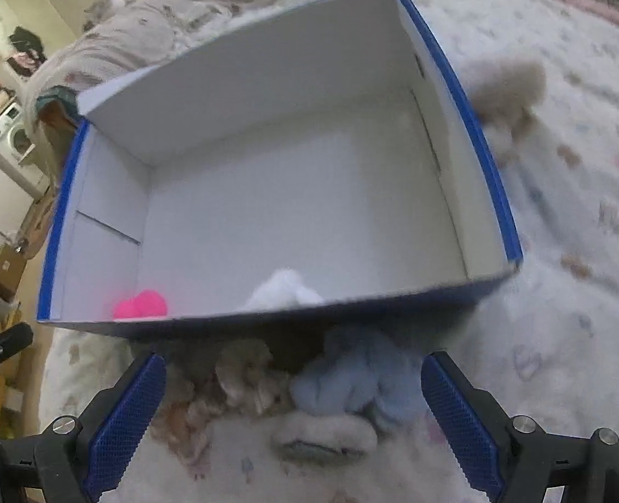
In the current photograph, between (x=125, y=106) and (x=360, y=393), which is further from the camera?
(x=125, y=106)

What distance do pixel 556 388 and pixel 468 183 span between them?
0.146m

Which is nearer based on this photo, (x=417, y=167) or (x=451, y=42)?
(x=417, y=167)

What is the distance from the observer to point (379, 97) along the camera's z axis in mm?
307

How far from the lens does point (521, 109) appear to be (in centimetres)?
26.4

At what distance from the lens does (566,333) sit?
0.177m

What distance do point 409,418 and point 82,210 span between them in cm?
32.9

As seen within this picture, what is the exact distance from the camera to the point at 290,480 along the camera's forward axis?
0.189 m

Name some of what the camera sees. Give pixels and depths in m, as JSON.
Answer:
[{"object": "tan plush", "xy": [512, 94], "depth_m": 0.243}, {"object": "beige plush", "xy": [244, 374], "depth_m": 0.214}, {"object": "white plush", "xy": [285, 292], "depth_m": 0.248}, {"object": "light blue plush", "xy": [362, 379], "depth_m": 0.177}, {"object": "pink soft ball", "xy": [141, 305], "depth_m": 0.290}]

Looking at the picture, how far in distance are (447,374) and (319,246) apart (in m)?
0.193

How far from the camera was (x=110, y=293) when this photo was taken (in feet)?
0.980

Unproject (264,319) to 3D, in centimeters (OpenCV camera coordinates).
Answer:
(-2.5, 3.7, 18.1)

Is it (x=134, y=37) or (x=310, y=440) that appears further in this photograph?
(x=134, y=37)

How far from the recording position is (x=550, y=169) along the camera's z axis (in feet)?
0.805

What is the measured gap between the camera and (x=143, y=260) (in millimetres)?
345

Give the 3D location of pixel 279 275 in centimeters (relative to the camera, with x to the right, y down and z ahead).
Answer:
(-2.3, 1.8, 25.5)

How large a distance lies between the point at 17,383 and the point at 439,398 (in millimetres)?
1797

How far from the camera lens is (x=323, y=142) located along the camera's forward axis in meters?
0.312
